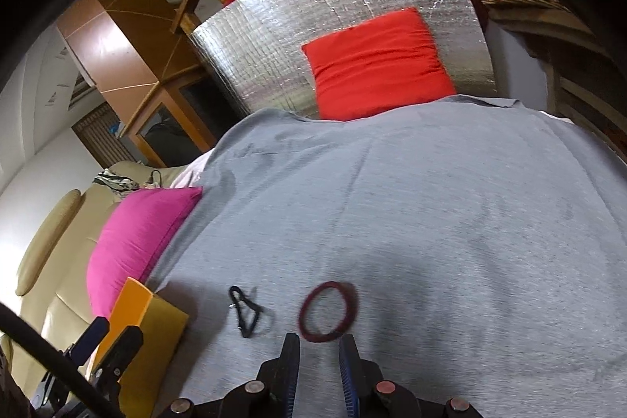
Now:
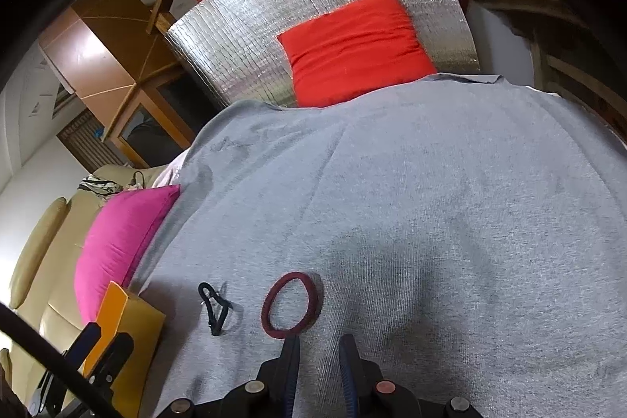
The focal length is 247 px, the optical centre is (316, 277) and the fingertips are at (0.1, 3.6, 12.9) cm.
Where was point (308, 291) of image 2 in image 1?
[344, 299]
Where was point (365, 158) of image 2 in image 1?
[393, 178]
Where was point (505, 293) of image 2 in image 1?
[518, 308]
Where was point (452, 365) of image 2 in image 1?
[473, 368]
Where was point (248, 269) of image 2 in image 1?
[280, 275]
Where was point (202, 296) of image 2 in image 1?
[232, 299]
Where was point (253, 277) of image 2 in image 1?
[286, 283]
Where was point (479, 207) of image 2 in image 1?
[497, 230]
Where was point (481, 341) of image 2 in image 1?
[497, 348]
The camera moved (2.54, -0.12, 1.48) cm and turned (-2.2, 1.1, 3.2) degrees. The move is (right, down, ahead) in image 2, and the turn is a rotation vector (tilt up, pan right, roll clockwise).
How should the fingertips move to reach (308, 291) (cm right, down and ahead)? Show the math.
Match in image 1: (344, 299)
Lens distortion: small
Corrected for the turn = (344, 299) rotated by (2.2, -1.1, -3.2) degrees = (340, 288)
Disparity in x = 340 − 308 = 32 px
Pixels from centre = 340 − 316 = 24 px
Depth = (focal length × move right − pixels from centre × move ahead) ÷ disparity = (247 × 2.54 − 24 × 1.48) ÷ 32 = (627.38 − 35.52) ÷ 32 = 591.86 ÷ 32 = 18.5 cm
Right of the camera = (x − centre x) × depth ÷ focal length = (308 − 316) × 18.5 ÷ 247 = -0.6 cm
Down from the camera = (y − centre y) × depth ÷ focal length = (291 − 277) × 18.5 ÷ 247 = 1.0 cm
From the fingertips = (right, down, depth) − fingertips = (-0.6, 1.0, 18.5) − (0.1, 3.6, 12.9) = (-0.7, -2.6, 5.6) cm
Between the fingers? no
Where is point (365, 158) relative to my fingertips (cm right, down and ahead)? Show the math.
Match in image 1: (393, 178)
Lens distortion: too large to triangulate
Estimated depth ≈ 25.6 cm
Right of the camera ≈ 5.7 cm
Down from the camera ≈ -13.6 cm
From the fingertips = (right, down, depth) − fingertips = (5.7, -13.6, 25.6) − (0.1, 3.6, 12.9) = (5.6, -17.2, 12.7) cm
Between the fingers? no
